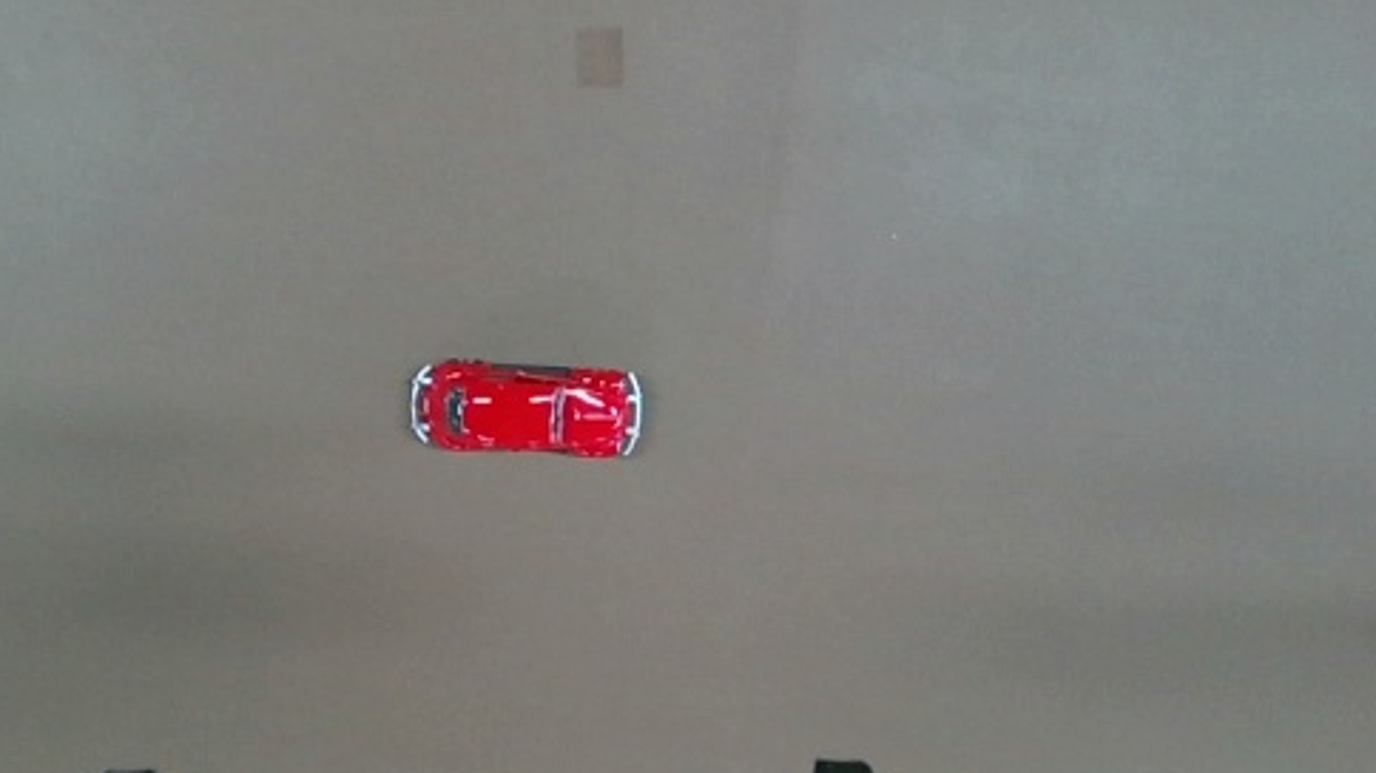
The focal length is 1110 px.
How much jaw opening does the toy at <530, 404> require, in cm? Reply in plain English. The true width of the toy at <530, 404> is 4 cm.
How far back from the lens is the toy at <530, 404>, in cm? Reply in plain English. Looking through the camera, the toy at <530, 404> is about 55 cm away.
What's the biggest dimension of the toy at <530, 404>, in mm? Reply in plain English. The length of the toy at <530, 404> is about 121 mm.
